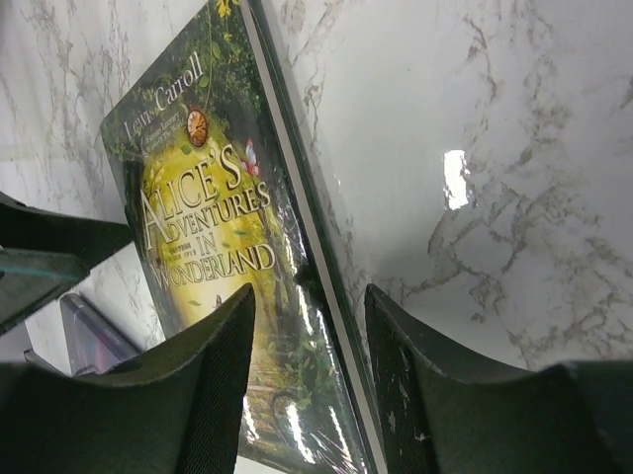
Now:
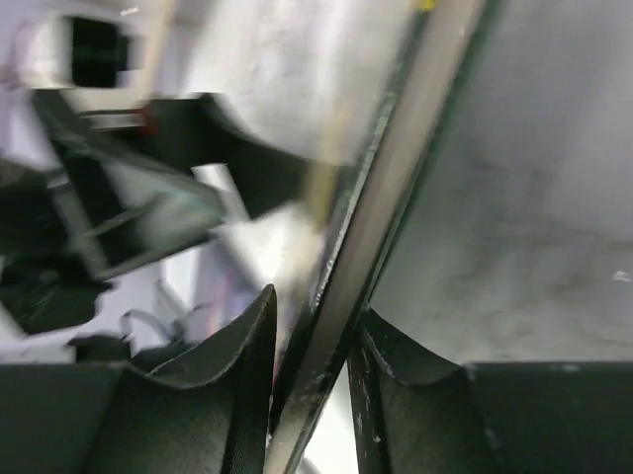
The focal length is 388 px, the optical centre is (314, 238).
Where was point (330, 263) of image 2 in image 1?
moved
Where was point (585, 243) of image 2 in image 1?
[392, 290]
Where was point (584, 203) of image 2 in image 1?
[385, 259]
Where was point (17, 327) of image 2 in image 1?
out of view
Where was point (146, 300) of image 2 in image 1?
hidden
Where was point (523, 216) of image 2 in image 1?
[347, 270]
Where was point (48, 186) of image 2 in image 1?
out of view
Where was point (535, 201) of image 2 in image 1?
[352, 258]
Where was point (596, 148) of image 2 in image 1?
[383, 215]
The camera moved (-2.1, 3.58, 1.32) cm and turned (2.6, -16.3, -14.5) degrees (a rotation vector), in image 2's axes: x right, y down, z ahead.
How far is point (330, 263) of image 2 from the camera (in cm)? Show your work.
Same point in image 1: it moved, so can't triangulate
Estimated depth ≈ 9.7 cm
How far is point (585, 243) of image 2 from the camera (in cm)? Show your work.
Same point in image 1: (392, 290)
Lens distortion: small
Corrected for the turn = (392, 290) rotated by (-2.6, 16.3, 14.5) degrees = (497, 349)
Disparity in y = 349 - 243 = 106 px
Pixels from centre = 349 - 238 = 111 px
Depth = (focal length × move down - pixels from centre × move ahead) / disparity = (388 × 3.58 - 111 × 1.32) / 106 = (1389.04 - 146.52) / 106 = 1242.52 / 106 = 11.7 cm
